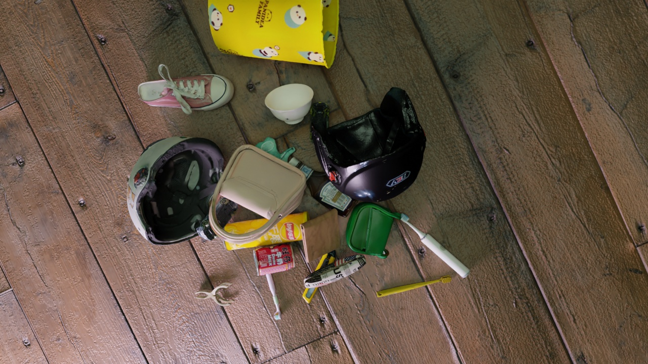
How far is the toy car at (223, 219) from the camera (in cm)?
112.8
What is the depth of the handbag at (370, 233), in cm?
114.3
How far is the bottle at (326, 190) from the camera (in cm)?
115.2
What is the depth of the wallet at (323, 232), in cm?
112.8
